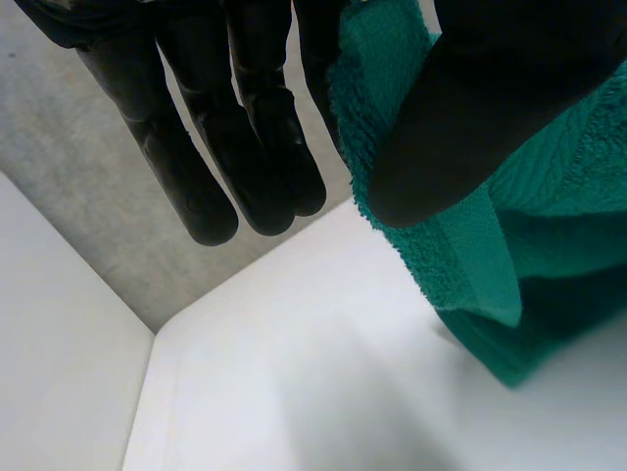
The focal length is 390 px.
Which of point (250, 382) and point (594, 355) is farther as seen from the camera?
point (250, 382)

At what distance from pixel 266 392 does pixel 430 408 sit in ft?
0.60

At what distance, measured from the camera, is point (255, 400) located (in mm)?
405

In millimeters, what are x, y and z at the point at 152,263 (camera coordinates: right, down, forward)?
(-290, 44, 685)

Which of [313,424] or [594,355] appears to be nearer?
[594,355]

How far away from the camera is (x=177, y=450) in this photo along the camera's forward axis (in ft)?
1.33

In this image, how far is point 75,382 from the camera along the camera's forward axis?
17.98 inches

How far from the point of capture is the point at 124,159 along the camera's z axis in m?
0.63

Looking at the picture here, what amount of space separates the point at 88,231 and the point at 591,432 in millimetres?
699

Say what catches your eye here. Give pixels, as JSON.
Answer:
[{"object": "towel", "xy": [550, 245]}]

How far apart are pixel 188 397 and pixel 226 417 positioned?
3.59 inches

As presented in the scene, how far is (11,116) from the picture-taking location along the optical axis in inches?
22.53

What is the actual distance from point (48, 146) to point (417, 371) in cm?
62.5

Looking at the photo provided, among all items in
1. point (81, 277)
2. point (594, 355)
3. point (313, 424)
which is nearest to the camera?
point (594, 355)

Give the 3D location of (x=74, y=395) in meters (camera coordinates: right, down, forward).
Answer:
(-0.277, 0.182, 0.441)

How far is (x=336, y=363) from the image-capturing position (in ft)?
1.27

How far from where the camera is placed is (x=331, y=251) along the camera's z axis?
59.7 cm

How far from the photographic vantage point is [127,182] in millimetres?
638
